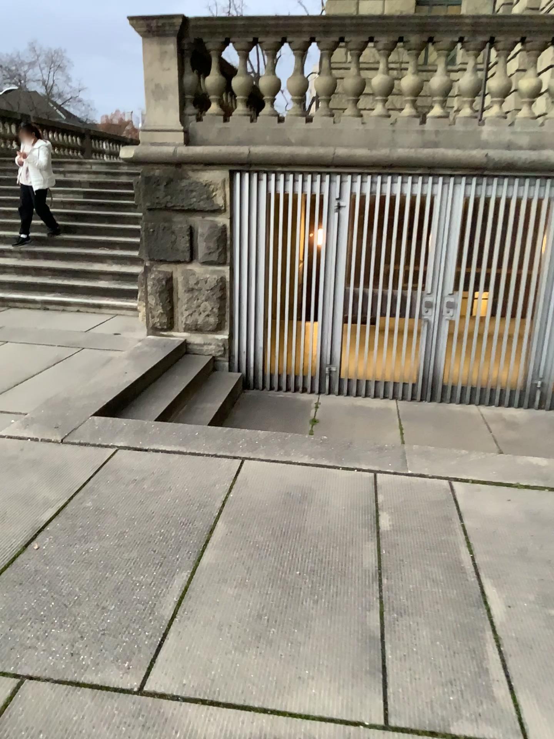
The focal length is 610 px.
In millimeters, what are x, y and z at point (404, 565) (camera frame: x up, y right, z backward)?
(-848, 532, -2545)

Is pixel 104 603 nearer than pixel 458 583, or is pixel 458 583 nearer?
pixel 104 603

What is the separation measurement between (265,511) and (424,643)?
1.04 meters

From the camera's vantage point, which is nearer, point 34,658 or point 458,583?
point 34,658

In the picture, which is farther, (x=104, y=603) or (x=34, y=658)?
(x=104, y=603)

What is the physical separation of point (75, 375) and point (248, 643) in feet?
10.5

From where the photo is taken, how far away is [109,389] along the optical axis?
455 centimetres

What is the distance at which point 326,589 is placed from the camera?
7.82 ft

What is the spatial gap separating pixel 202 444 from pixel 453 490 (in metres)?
1.45

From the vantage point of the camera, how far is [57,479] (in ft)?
10.4

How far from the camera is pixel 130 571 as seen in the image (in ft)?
7.96

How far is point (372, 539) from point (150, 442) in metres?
1.54

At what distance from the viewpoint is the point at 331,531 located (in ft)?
9.16

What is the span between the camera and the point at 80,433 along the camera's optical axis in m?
3.75

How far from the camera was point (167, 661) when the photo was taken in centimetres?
198

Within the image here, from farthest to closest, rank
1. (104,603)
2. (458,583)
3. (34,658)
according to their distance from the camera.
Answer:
(458,583) > (104,603) > (34,658)

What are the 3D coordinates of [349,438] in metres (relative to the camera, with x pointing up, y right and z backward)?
(-0.49, 0.46, -3.85)

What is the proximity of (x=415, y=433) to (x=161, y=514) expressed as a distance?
1881 millimetres

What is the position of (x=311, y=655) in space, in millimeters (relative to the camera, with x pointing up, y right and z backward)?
(-976, 119, -2037)

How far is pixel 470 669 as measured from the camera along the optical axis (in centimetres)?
200

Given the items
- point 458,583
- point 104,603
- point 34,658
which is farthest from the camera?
point 458,583

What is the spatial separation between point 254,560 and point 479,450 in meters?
1.80

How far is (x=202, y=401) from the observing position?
485 cm
